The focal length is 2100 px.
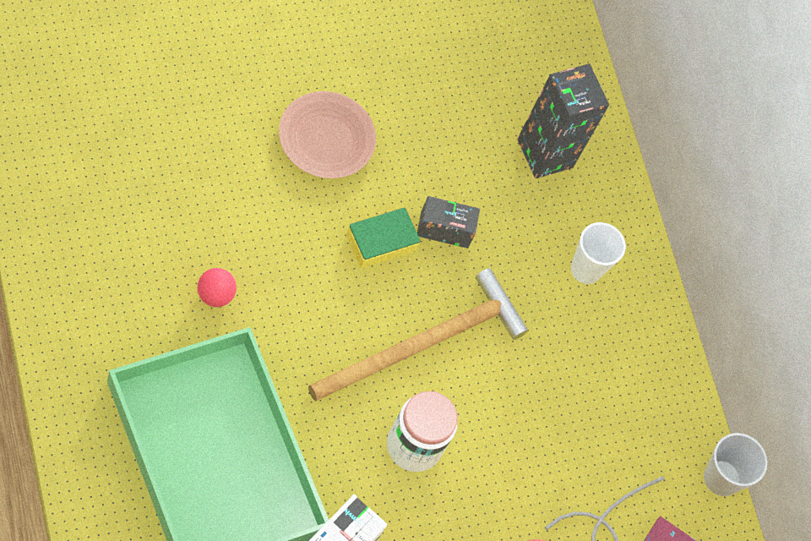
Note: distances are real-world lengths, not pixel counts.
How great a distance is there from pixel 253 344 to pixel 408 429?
26.2 cm

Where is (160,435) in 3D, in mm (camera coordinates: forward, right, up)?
(2936, -342, -231)

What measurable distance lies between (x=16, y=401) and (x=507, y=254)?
3.274ft

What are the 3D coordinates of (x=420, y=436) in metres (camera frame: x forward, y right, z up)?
(2.880, 0.020, -0.228)

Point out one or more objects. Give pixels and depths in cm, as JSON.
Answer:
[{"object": "cup", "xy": [596, 252], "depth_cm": 317.1}, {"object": "jar", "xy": [422, 431], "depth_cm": 288.4}]

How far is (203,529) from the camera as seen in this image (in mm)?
2891

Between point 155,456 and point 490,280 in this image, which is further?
point 490,280

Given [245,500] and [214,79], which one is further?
[214,79]

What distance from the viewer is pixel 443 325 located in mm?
3067

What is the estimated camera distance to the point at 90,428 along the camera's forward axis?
2.924 meters

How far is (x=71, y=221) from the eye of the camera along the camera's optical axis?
3048mm

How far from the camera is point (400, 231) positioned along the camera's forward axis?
3.105 metres

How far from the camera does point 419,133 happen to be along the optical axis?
322.1 cm

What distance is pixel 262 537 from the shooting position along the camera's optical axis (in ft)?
9.525

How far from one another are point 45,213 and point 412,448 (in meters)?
0.640

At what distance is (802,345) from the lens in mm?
3172

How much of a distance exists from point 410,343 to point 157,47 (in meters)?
0.606

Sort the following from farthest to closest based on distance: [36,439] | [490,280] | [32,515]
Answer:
1. [32,515]
2. [490,280]
3. [36,439]
